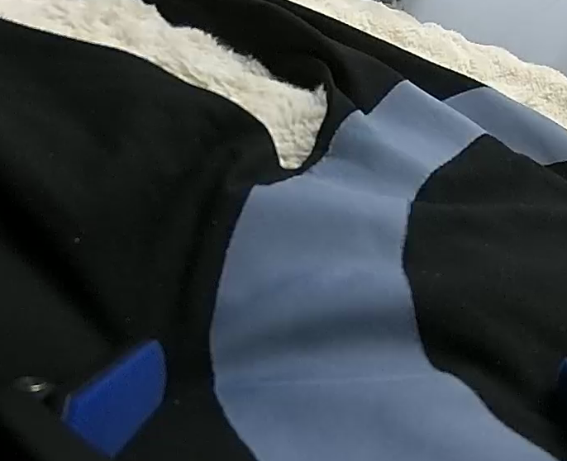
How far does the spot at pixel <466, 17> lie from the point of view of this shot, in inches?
61.7 inches
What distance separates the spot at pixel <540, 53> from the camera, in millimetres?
1518 millimetres
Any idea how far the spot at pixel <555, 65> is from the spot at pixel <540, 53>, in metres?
0.054 metres
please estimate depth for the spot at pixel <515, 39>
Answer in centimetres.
153.4 centimetres
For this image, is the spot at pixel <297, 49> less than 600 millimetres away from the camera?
yes
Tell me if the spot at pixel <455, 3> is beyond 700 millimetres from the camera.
yes
